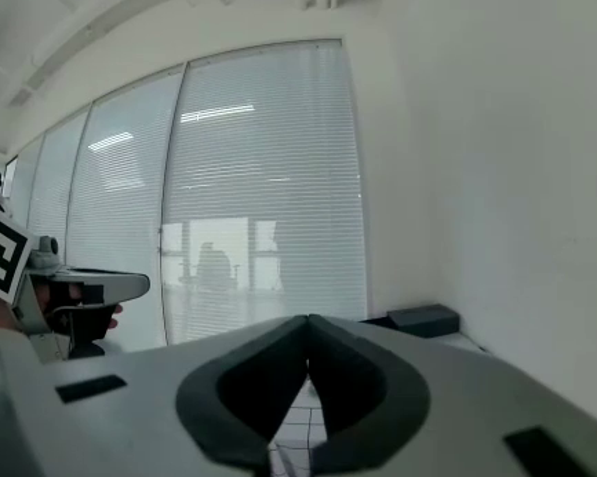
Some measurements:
How far is point (366, 108) from where the picture was taken in metres? Format: JSON
Answer:
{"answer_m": 0.888}
Let me check the distance from point (144, 116) to point (477, 77). I need it in metres. Format: JSON
Answer:
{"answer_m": 1.711}
From where this photo was taken, how far away is point (338, 126) in metres? Format: JSON
Answer:
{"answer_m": 0.924}
